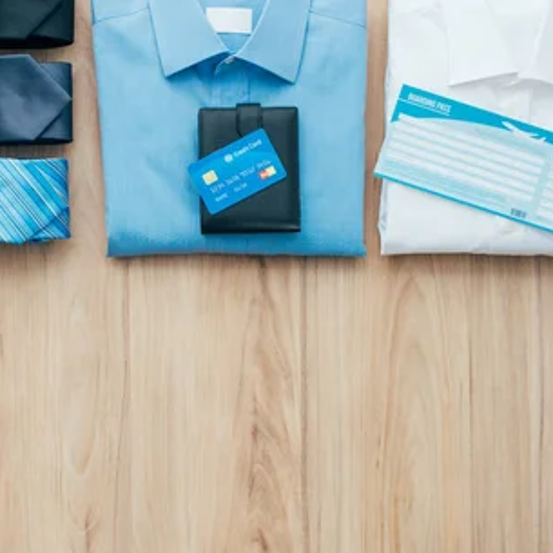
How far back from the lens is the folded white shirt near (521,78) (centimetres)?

109.2 centimetres

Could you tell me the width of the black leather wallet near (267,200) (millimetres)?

93 millimetres

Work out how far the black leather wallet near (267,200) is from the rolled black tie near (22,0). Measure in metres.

0.291 metres

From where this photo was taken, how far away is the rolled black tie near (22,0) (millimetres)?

1075 millimetres

